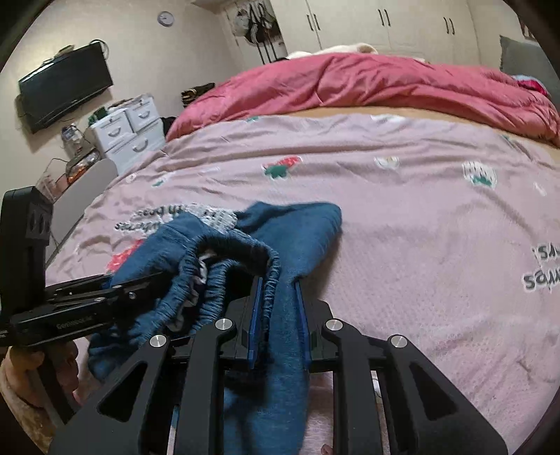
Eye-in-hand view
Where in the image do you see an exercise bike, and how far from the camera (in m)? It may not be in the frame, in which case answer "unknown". unknown
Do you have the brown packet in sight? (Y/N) N
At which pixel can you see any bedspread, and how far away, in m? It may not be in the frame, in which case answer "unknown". (419, 227), 0.18 meters
